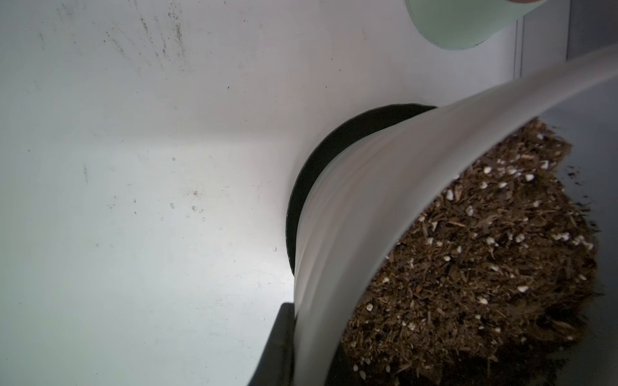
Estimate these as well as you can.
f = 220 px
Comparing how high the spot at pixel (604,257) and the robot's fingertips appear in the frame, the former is higher.
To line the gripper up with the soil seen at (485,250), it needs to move 120 millimetres right.
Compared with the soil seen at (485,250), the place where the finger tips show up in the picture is lower.
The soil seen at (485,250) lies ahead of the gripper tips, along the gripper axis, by 50 millimetres.
